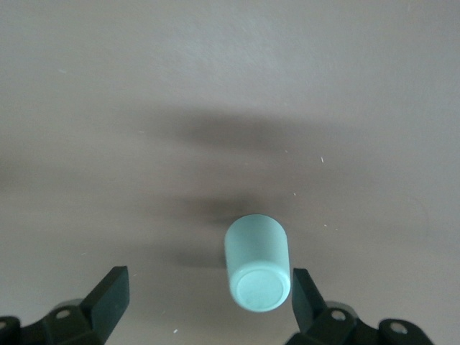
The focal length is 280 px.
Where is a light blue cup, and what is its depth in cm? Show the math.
Location: (256, 238)
Edges: (253, 215), (261, 311)
Apparent span = sqrt((261 - 253)**2 + (311 - 215)**2) = 96 px
Actual span ~ 10.0 cm
Distance from the camera = focal length * actual span / apparent span = 280 * 10.0 / 96 = 29.2 cm
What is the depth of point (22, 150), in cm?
30.7
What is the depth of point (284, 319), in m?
0.366
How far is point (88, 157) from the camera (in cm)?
30.8
